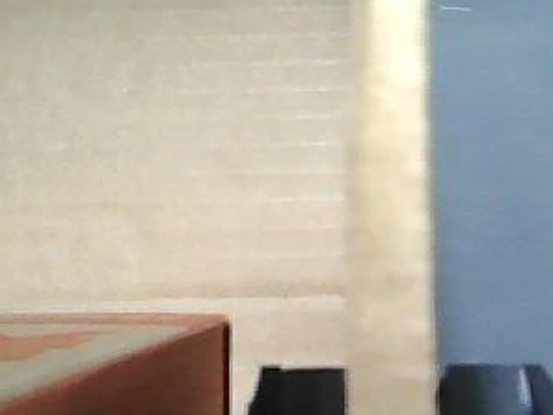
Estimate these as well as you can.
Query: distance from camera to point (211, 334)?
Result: Roughly 229 millimeters
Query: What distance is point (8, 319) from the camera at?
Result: Roughly 250 millimeters
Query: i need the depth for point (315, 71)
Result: Roughly 269 millimeters
